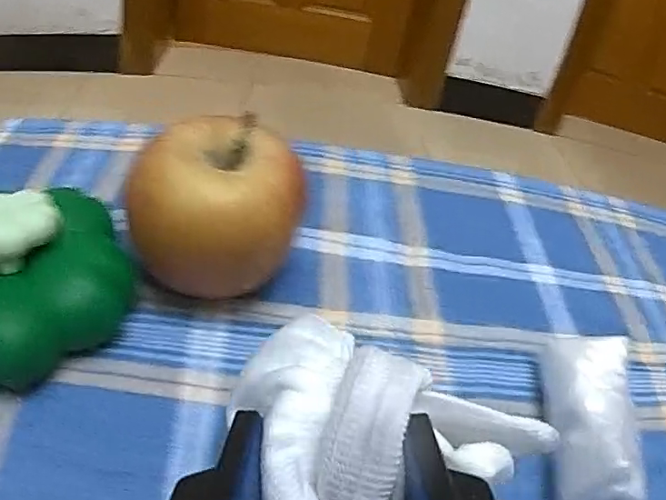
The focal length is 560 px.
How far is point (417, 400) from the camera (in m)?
0.122
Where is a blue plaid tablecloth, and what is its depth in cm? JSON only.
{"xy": [528, 267], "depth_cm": 26.8}
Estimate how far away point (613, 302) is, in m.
0.263
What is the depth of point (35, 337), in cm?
16.2
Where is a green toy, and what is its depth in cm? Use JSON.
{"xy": [14, 290], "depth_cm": 16.5}
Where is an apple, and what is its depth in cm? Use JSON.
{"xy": [214, 204], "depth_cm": 18.0}
